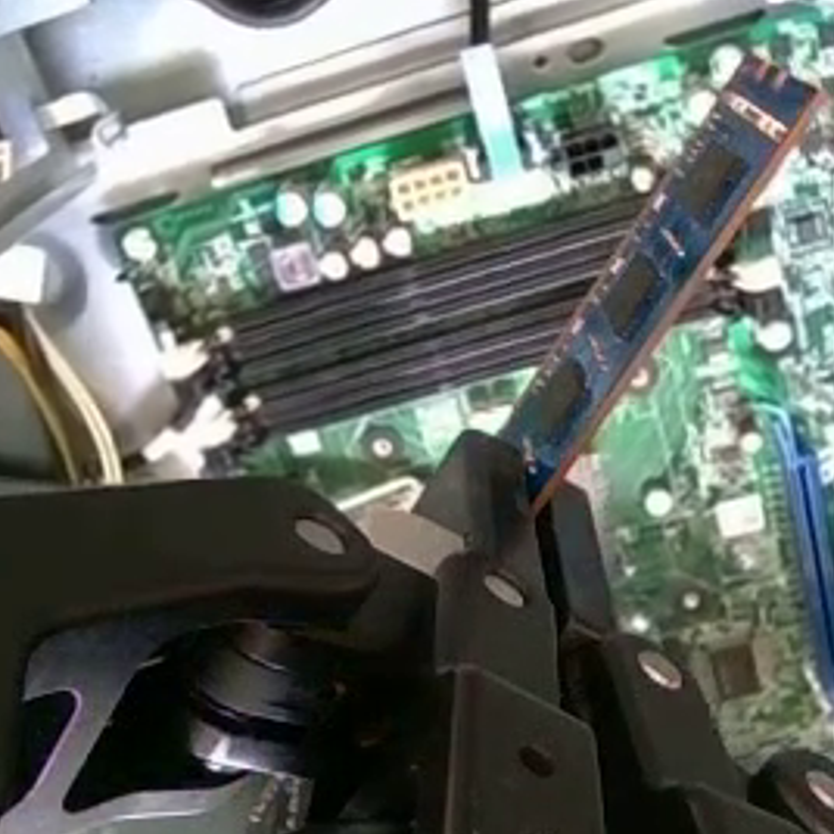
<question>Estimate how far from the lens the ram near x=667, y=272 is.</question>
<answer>around 0.146 m</answer>
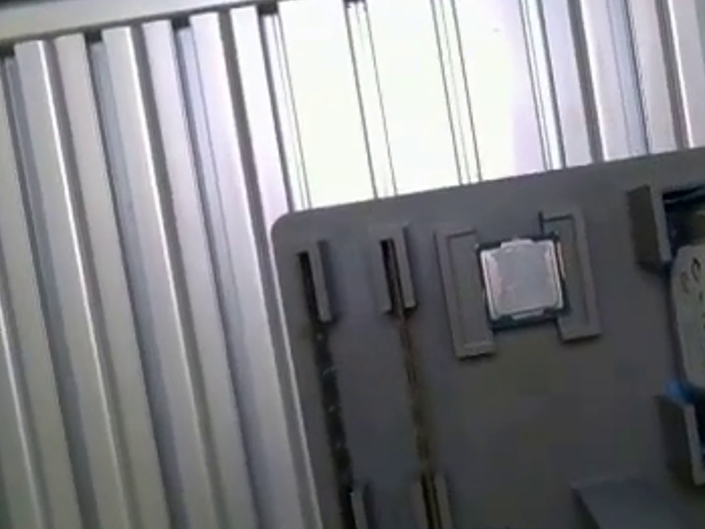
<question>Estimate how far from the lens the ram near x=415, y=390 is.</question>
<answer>around 0.359 m</answer>
